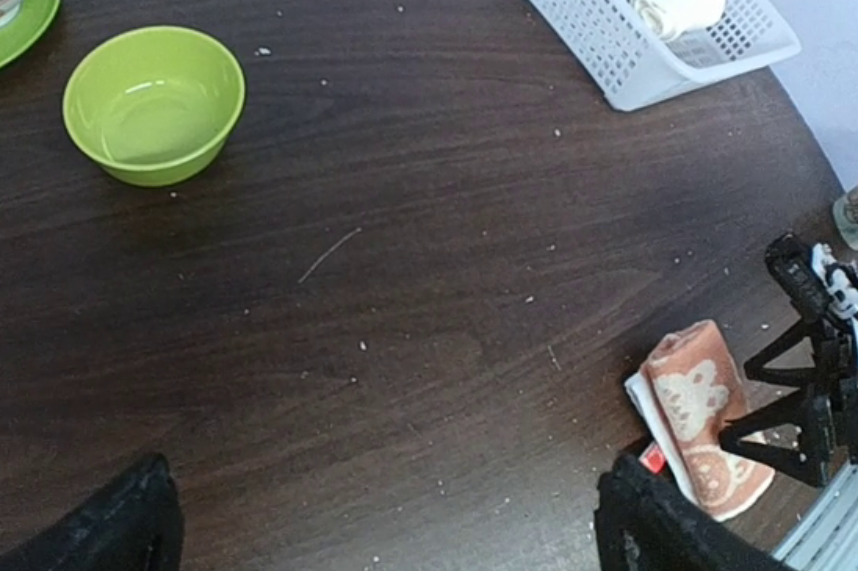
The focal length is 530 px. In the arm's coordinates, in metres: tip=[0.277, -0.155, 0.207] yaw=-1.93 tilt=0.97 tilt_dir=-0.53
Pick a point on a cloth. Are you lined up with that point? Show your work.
Cloth: at (686, 390)
Where the gripper would land if lowered straight down: (300, 491)
Error right in the image ≈ 0.240 m
Error up in the image ≈ 0.052 m
Image right, in the arm's axes = (cos(yaw), sin(yaw)) = (cos(-1.93), sin(-1.93)) = (-0.352, -0.936)
Image up, in the arm's axes = (-sin(yaw), cos(yaw)) = (0.936, -0.352)
Move = error right × image right + error up × image up = 0.240 × (-0.352, -0.936) + 0.052 × (0.936, -0.352) = (-0.036, -0.243) m
New position = tip + move = (0.277, -0.155) + (-0.036, -0.243) = (0.241, -0.398) m
Distance to move = √((-0.036)² + (-0.243)²) = 0.246 m
Lined up (within 0.02 m)? 0.246 ≥ 0.02, so no
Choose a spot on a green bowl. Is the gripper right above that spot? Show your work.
Green bowl: at (154, 100)
Where the gripper would land if lowered straight down: (300, 491)
Error right in the image ≈ -0.123 m
Error up in the image ≈ 0.234 m
Image right, in the arm's axes = (cos(yaw), sin(yaw)) = (cos(-1.93), sin(-1.93)) = (-0.352, -0.936)
Image up, in the arm's axes = (-sin(yaw), cos(yaw)) = (0.936, -0.352)
Move = error right × image right + error up × image up = -0.123 × (-0.352, -0.936) + 0.234 × (0.936, -0.352) = (0.262, 0.033) m
New position = tip + move = (0.277, -0.155) + (0.262, 0.033) = (0.539, -0.122) m
Distance to move = √(0.262² + 0.033²) = 0.264 m
Lined up (within 0.02 m)? 0.264 ≥ 0.02, so no
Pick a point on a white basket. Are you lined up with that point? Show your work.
White basket: at (641, 71)
Where the gripper would land if lowered straight down: (300, 491)
Error right in the image ≈ 0.252 m
Error up in the image ≈ 0.311 m
Image right, in the arm's axes = (cos(yaw), sin(yaw)) = (cos(-1.93), sin(-1.93)) = (-0.352, -0.936)
Image up, in the arm's axes = (-sin(yaw), cos(yaw)) = (0.936, -0.352)
Move = error right × image right + error up × image up = 0.252 × (-0.352, -0.936) + 0.311 × (0.936, -0.352) = (0.202, -0.345) m
New position = tip + move = (0.277, -0.155) + (0.202, -0.345) = (0.479, -0.500) m
Distance to move = √(0.202² + (-0.345)²) = 0.400 m
Lined up (within 0.02 m)? 0.400 ≥ 0.02, so no
